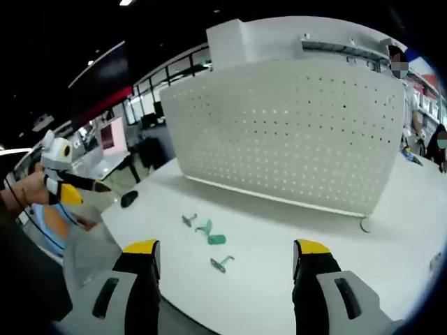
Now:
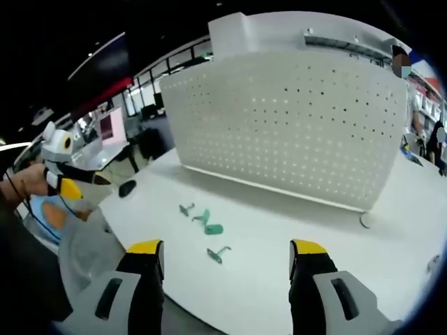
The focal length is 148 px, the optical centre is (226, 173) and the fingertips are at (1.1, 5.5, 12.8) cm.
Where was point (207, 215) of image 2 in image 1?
[209, 225]
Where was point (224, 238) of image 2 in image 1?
[227, 248]
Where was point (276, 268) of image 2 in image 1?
[278, 275]
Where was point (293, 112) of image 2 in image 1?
[293, 123]
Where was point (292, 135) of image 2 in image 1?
[292, 145]
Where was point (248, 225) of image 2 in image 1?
[251, 235]
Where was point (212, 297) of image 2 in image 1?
[216, 305]
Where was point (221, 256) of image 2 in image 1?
[224, 265]
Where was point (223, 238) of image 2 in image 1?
[226, 248]
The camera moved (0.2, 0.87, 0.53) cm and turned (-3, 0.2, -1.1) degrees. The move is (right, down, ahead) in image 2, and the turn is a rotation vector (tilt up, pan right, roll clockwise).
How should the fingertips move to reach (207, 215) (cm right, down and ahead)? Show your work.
In image 1: (209, 225)
Lens distortion: small
Without the rotation = (209, 225) rotated by (3, -0.2, 1.1) degrees = (208, 216)
Shift in x = 208 - 207 = 1 px, too small to triangulate
Depth by eye: about 36.8 cm
Right of the camera: about -4.9 cm
Down from the camera: about 10.9 cm
Offset = (right, down, depth) - fingertips = (-4.9, 10.9, 36.8) - (1.1, 5.5, 12.8) = (-6.0, 5.4, 24.0) cm
Between the fingers? no
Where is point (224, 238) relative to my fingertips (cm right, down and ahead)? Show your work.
In image 1: (227, 248)
Lens distortion: small
Without the rotation = (227, 248) rotated by (3, -0.2, 1.1) degrees = (225, 239)
Shift in x = 225 - 224 = 1 px, too small to triangulate
Depth by eye: about 31.7 cm
Right of the camera: about -0.4 cm
Down from the camera: about 15.0 cm
Offset = (right, down, depth) - fingertips = (-0.4, 15.0, 31.7) - (1.1, 5.5, 12.8) = (-1.5, 9.5, 18.9) cm
Between the fingers? no
